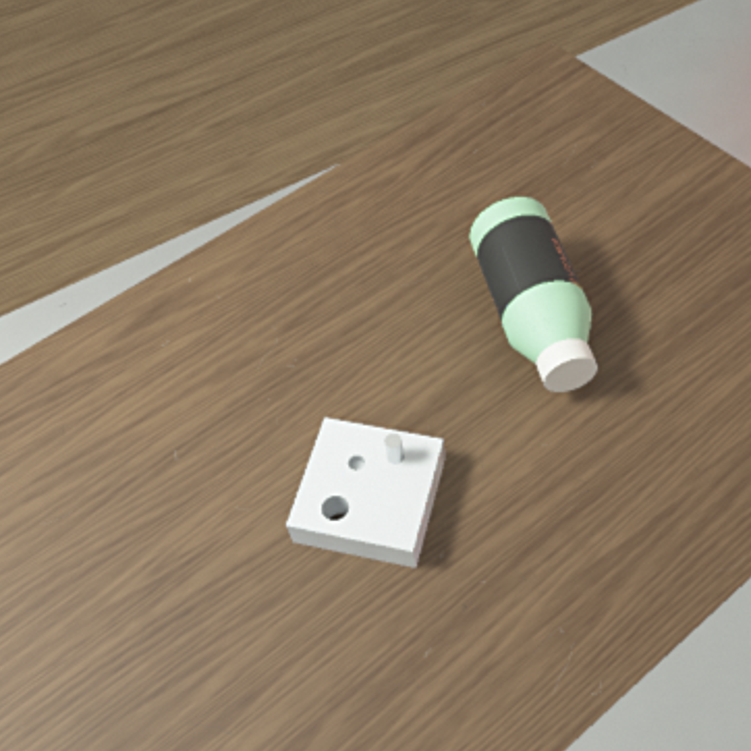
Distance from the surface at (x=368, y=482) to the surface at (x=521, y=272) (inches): 5.7
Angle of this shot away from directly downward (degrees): 36
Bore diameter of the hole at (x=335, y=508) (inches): 0.6
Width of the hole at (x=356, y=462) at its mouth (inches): 0.4
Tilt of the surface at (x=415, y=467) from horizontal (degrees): 1
